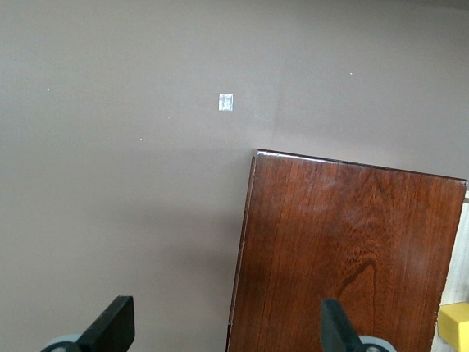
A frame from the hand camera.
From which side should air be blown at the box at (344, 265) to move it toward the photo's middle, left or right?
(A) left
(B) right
B

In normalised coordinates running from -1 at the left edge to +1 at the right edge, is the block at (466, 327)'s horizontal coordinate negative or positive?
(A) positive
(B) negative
A

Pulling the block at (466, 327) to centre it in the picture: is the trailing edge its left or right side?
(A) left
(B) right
B

